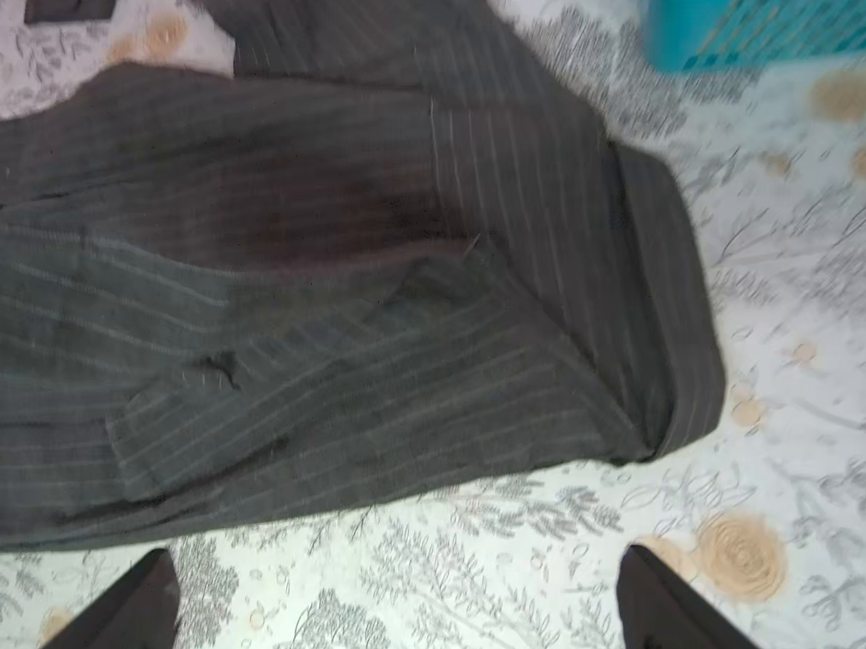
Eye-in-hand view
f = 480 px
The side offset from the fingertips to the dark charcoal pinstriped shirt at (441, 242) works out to 0.03 m to the right.
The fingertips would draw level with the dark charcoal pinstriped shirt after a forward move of 0.22 m.
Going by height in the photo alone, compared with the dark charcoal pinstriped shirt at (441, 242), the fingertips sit lower.
